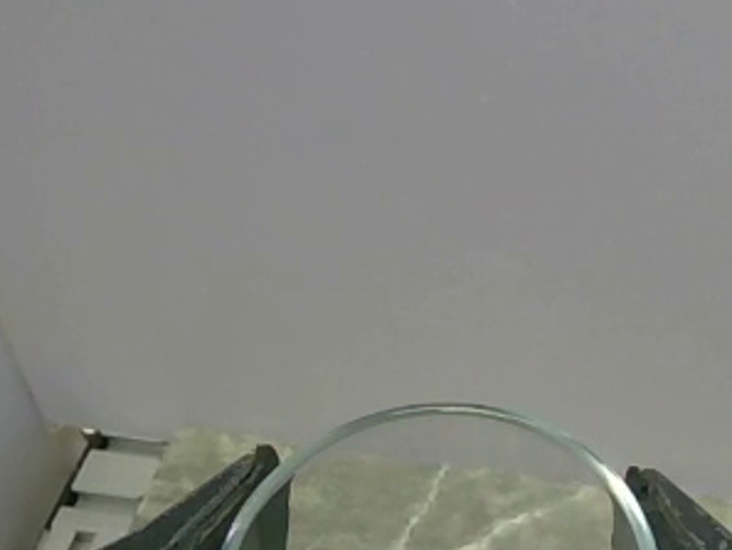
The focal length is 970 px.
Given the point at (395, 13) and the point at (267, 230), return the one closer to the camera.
point at (395, 13)
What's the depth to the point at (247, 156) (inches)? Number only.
12.4
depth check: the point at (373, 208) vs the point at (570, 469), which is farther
point at (373, 208)
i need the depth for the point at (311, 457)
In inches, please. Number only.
5.5
